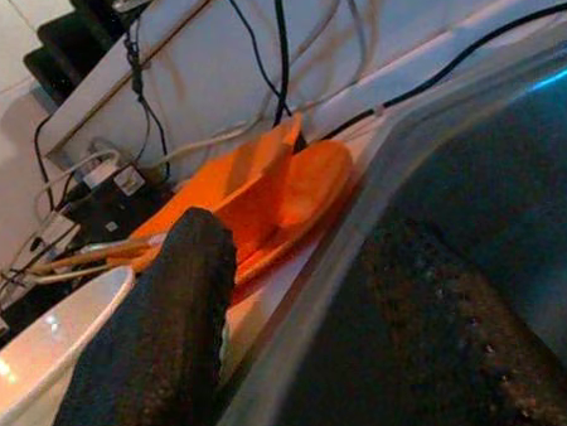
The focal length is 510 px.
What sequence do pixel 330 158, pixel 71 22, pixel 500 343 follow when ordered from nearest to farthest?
pixel 500 343 → pixel 330 158 → pixel 71 22

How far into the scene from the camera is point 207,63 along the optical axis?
1.978 ft

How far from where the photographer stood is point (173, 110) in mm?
691

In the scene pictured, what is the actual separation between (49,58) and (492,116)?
2.506 ft

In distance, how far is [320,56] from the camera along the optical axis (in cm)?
53.8

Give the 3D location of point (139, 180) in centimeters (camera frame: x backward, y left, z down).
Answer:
(-76.0, 22.2, -5.1)

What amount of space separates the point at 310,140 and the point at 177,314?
0.530 metres

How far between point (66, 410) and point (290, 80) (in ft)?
1.750

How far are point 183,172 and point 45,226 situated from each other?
0.224 meters

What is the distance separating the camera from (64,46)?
78.4 centimetres

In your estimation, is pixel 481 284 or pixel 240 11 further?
pixel 240 11

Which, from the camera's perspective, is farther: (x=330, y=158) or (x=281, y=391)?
(x=330, y=158)

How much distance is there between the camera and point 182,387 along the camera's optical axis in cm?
6.1

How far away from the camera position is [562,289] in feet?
1.292

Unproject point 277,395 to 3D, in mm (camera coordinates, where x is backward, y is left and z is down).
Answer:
(-249, 3, 90)

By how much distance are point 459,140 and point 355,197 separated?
0.089 m

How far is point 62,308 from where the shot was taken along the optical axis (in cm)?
36.3

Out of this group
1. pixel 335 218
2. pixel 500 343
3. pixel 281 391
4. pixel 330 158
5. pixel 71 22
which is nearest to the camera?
pixel 500 343

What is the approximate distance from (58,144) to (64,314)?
600 mm

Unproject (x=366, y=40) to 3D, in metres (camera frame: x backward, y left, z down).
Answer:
(-0.506, -0.085, -0.177)

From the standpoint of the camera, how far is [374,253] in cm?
9.3

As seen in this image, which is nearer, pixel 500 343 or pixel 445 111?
pixel 500 343

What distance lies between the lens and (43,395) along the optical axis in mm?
226
